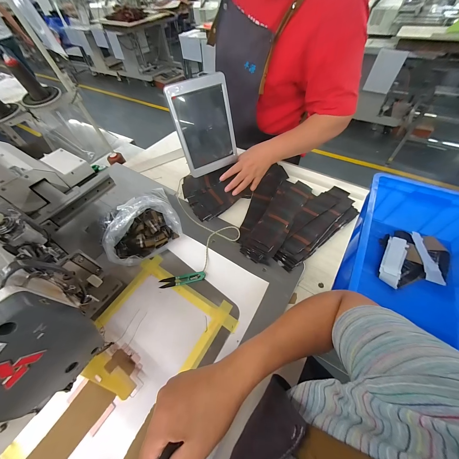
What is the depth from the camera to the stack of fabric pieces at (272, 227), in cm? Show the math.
Edges: (303, 183), (251, 260)
Real size parallel to the image plane ≈ 25.3 cm
Size in the image = sqrt((303 - 251)^2 + (260 - 183)^2) = 93 px
Focal length ≈ 190 px
Depth = focal length * real size / size in the image = 190 * 25.3 / 93 = 51.7 cm
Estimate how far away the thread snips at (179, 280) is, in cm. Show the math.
Edges: (160, 285), (205, 276)
Real size parallel to the image plane ≈ 10.6 cm
Size in the image = sqrt((205 - 160)^2 + (285 - 276)^2) = 46 px
Depth = focal length * real size / size in the image = 190 * 10.6 / 46 = 43.8 cm
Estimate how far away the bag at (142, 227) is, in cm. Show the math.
Edges: (103, 249), (175, 211)
Real size parallel to the image plane ≈ 19.5 cm
Size in the image = sqrt((175 - 103)^2 + (249 - 211)^2) = 81 px
Depth = focal length * real size / size in the image = 190 * 19.5 / 81 = 45.7 cm
